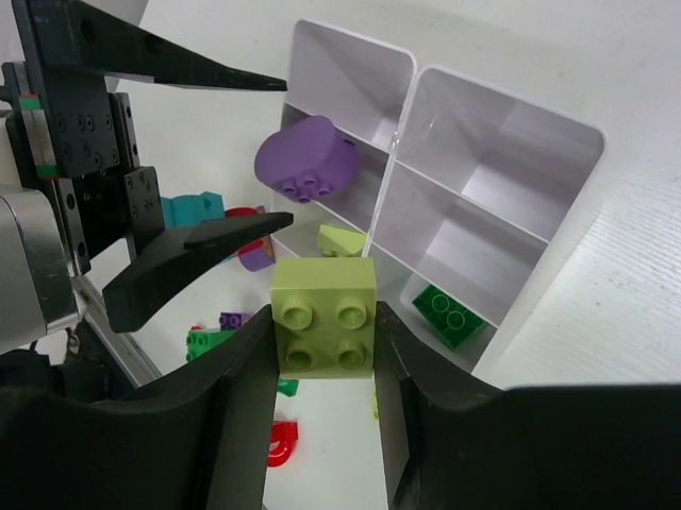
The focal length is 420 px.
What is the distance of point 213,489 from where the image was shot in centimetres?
6.8

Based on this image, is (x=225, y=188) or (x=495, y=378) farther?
(x=225, y=188)

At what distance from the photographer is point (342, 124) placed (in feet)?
1.09

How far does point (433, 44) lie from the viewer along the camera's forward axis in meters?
0.35

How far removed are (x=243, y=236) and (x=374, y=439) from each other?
221 millimetres

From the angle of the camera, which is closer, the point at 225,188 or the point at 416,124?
the point at 416,124

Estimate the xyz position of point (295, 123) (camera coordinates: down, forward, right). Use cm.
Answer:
(-8.8, 27.4, -3.1)

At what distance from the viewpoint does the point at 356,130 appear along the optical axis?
349mm

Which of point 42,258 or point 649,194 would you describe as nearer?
point 42,258

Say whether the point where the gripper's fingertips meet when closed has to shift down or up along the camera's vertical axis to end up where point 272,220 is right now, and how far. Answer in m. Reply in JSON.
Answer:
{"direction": "up", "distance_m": 0.041}

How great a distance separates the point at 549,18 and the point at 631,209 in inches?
5.96

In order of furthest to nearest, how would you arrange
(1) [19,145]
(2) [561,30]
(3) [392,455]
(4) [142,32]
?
1. (2) [561,30]
2. (4) [142,32]
3. (1) [19,145]
4. (3) [392,455]

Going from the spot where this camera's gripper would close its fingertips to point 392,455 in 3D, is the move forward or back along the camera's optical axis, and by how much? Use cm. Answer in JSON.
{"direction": "back", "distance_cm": 5.8}

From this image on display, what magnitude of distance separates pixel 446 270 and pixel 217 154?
12.14 inches

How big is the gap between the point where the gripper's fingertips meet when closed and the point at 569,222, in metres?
0.12

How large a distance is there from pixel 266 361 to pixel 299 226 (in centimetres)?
25.7

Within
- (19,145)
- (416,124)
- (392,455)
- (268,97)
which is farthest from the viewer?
(268,97)

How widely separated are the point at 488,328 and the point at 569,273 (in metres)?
0.07

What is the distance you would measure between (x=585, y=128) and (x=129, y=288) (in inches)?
7.73

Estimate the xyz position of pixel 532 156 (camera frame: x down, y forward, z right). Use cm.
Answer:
(-7.1, 29.1, 13.2)

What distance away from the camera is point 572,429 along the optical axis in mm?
32

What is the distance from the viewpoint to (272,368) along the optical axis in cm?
12.1

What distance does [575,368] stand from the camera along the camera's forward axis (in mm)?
278

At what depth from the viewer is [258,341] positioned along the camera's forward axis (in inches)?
4.14

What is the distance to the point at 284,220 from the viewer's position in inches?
10.10

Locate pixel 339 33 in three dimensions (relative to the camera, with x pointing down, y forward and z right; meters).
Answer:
(-0.128, 0.237, -0.001)

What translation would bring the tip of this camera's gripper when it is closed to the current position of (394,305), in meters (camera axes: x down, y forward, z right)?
(0.020, 0.195, 0.047)
